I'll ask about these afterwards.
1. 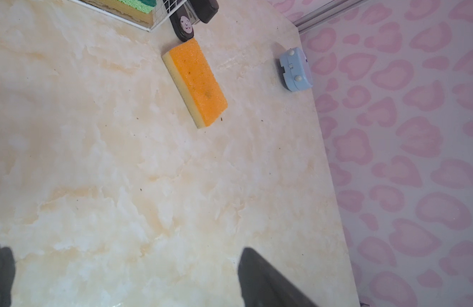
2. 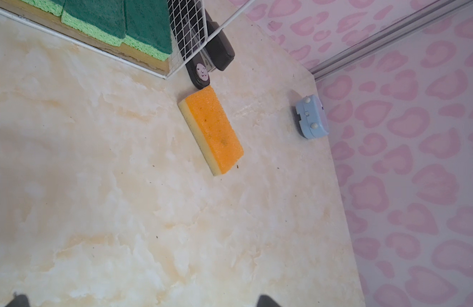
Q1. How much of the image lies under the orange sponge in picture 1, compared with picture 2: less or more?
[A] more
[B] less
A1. [A] more

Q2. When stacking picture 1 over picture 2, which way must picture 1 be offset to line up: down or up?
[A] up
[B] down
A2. [B] down

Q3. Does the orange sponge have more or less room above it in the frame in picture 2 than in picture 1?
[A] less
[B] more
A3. [B] more

